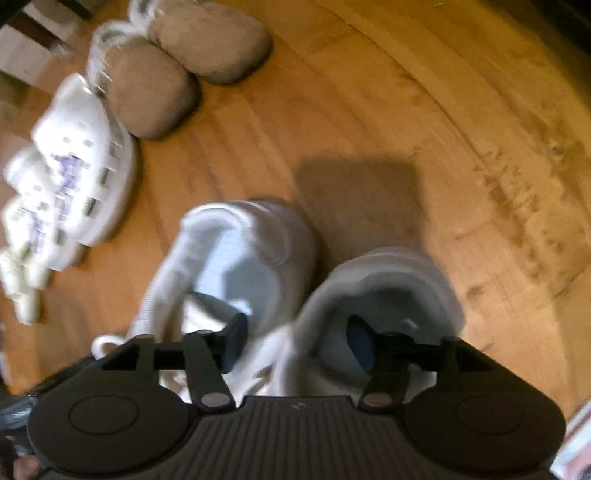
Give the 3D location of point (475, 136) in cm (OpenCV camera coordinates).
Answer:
(14.6, -9.9, 17.5)

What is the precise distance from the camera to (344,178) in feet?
0.658

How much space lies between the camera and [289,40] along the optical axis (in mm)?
231

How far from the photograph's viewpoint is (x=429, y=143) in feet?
0.607

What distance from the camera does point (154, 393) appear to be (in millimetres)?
54

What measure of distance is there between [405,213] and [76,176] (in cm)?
31.6

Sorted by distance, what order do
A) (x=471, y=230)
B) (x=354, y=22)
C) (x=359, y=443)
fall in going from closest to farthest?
1. (x=359, y=443)
2. (x=471, y=230)
3. (x=354, y=22)

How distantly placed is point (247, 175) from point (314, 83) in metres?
0.107

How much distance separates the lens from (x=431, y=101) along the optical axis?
7.38 inches

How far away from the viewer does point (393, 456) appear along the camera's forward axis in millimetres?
38

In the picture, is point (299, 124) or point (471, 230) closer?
point (471, 230)

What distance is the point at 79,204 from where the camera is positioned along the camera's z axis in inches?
8.63

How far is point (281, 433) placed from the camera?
1.83 inches

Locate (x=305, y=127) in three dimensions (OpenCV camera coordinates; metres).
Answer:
(0.009, -0.109, 0.215)

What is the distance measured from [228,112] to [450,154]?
0.204 meters

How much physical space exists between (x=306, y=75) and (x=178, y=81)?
12.7 centimetres

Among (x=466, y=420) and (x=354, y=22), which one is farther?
(x=354, y=22)

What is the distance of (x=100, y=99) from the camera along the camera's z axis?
0.219m

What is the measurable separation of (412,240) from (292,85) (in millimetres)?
176

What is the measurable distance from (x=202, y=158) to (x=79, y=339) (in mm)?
299

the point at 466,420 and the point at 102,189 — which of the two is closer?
the point at 466,420

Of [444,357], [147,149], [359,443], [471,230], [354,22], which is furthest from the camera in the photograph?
[147,149]

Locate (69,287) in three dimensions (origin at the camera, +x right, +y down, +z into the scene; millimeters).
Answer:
(-328, 43, 303)
